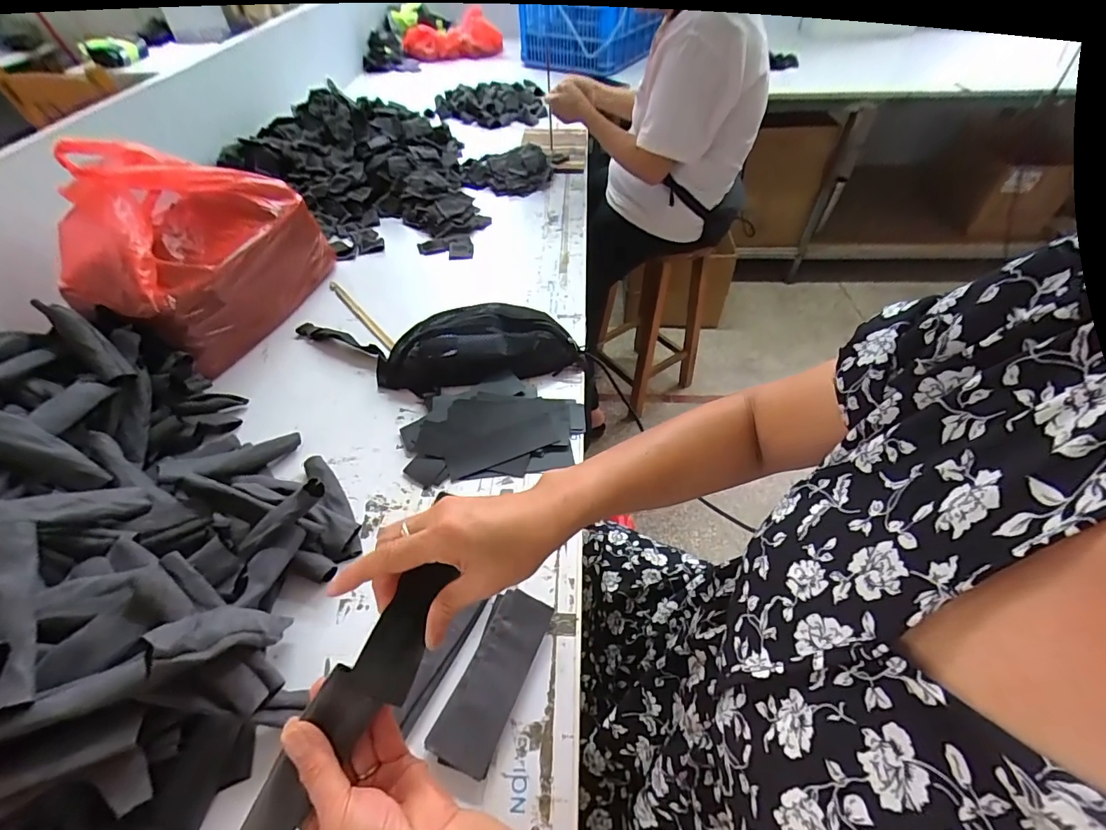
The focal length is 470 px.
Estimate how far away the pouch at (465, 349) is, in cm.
72.2
